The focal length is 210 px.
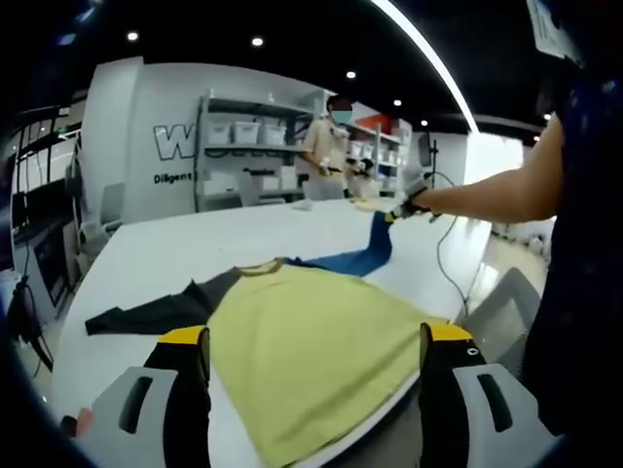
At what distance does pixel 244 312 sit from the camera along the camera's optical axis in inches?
12.97

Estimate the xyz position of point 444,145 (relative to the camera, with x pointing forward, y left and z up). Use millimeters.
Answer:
(4442, -3463, 2357)

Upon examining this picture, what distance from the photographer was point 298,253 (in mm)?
603

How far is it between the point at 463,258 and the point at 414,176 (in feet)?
1.31

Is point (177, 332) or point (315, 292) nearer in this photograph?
point (177, 332)

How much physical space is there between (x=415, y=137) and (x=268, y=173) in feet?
14.18

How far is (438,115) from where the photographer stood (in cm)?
398.9

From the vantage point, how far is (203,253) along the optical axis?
1.784 feet

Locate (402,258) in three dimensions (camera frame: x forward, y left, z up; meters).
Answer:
(0.607, -0.271, -0.080)

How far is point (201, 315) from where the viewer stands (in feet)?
0.99

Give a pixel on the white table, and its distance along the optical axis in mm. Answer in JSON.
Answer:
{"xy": [175, 253], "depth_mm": 521}

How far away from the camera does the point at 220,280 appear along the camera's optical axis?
41.7 cm

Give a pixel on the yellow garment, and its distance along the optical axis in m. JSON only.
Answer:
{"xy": [321, 341], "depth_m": 0.284}

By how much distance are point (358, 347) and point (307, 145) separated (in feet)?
5.66

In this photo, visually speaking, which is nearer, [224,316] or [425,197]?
[224,316]

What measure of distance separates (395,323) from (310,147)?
1.67 meters

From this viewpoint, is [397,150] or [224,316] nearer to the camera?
[224,316]

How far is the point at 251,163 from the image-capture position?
9.075 feet

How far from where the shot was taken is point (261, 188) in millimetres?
2488
